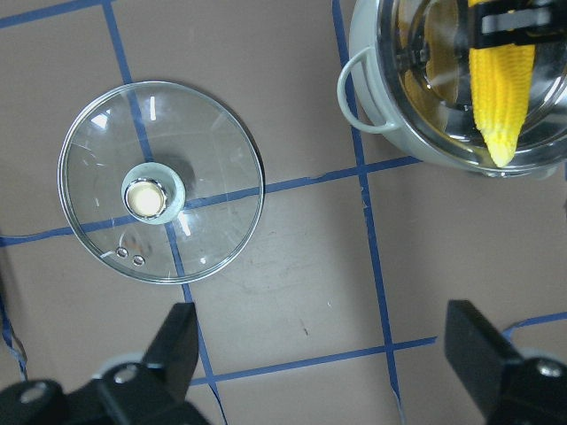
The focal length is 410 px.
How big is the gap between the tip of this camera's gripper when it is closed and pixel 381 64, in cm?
23.9

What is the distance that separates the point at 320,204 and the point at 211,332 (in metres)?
0.215

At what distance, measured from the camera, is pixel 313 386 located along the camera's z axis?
1.794 feet

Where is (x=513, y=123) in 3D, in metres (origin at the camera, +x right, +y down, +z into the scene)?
(0.172, -0.068, 0.319)

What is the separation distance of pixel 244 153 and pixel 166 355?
380 millimetres

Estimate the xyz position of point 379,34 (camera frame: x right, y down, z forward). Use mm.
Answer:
(70, -139, 326)

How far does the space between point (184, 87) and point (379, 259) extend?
30.3 cm

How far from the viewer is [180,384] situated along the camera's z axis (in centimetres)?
12.2

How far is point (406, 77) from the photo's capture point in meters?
0.367

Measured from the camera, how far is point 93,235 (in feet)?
1.630

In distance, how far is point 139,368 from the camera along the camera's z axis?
0.102 meters

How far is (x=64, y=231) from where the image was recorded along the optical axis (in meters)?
0.496

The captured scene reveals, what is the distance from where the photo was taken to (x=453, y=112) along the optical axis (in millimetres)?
402

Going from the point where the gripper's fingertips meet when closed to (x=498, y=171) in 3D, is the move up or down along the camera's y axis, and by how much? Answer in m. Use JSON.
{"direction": "up", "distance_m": 0.072}

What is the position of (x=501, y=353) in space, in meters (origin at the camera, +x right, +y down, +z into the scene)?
(0.055, 0.037, 0.108)

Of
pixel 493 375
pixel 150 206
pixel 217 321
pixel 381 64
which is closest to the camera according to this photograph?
pixel 493 375

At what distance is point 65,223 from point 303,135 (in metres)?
0.302

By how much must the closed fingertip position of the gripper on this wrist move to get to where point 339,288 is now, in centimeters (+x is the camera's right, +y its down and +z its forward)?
(4.9, 5.7, 35.5)

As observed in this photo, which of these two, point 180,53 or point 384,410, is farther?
point 384,410

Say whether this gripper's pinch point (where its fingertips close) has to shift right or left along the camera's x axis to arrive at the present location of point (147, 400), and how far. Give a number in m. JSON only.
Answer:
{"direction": "left", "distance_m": 0.042}

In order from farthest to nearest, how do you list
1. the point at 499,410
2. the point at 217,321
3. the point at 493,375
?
the point at 217,321, the point at 493,375, the point at 499,410

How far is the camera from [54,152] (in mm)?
474

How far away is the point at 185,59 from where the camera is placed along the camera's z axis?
1.483ft

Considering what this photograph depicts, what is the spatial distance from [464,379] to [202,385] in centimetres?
48.6

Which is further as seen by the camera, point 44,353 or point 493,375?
point 44,353

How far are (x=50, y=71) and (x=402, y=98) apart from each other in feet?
1.242
